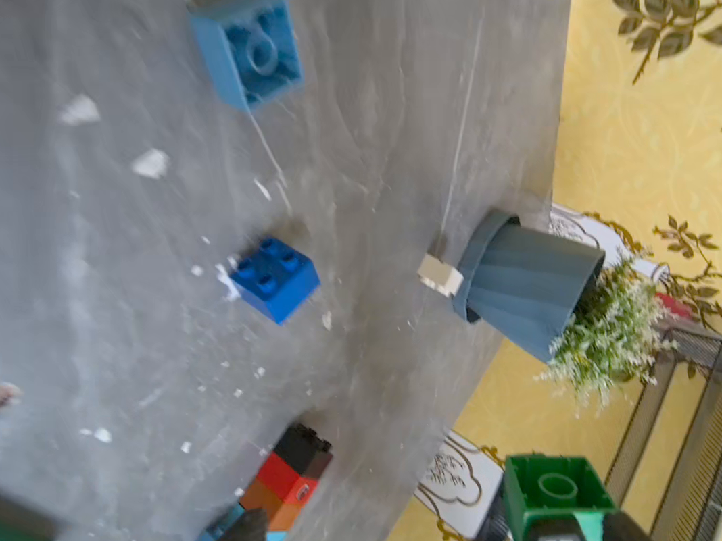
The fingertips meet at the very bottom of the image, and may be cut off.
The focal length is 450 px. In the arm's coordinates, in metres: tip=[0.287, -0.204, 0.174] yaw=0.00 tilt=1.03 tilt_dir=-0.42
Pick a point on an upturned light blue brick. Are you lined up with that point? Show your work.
Upturned light blue brick: pixel (252, 48)
Where the gripper would land if lowered straight down: (35, 233)
Error right in the picture: about 0.093 m
Error up in the picture: about 0.032 m
Picture right, in the arm's axes = (cos(yaw), sin(yaw)) = (cos(0.00), sin(0.00)) = (1.000, 0.000)
Picture up, in the arm's axes = (-sin(yaw), cos(yaw)) = (0.000, 1.000)
Move = error right * picture right + error up * picture up = 0.093 * (1.000, 0.000) + 0.032 * (0.000, 1.000) = (0.093, 0.032) m
Target = tip + move = (0.287, -0.204) + (0.093, 0.032) = (0.380, -0.172) m
Length of the move = sqrt(0.093^2 + 0.032^2) = 0.098 m
Lined up (within 0.02 m)? 0.098 >= 0.02, so no
